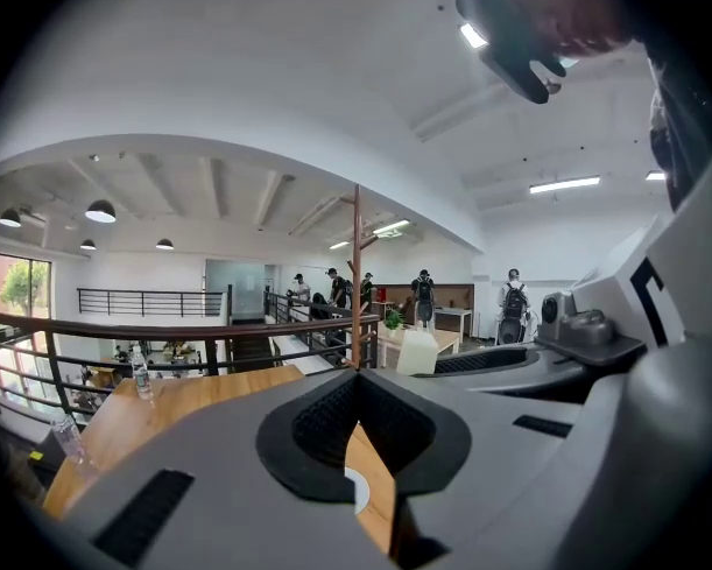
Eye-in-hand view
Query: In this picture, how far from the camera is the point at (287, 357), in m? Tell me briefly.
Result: The estimated depth of the point at (287, 357) from the camera is 1.099 metres.
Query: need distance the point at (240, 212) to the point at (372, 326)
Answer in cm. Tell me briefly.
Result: The distance from the point at (240, 212) to the point at (372, 326) is 535.0 centimetres.
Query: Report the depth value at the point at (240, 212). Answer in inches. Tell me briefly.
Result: The distance from the camera to the point at (240, 212) is 179.2 inches.
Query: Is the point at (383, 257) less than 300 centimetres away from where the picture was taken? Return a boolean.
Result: false
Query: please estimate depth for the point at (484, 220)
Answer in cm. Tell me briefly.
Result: The camera is separated from the point at (484, 220) by 356.2 centimetres.
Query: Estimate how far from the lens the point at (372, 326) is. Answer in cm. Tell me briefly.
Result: The estimated depth of the point at (372, 326) from the camera is 155.3 centimetres.
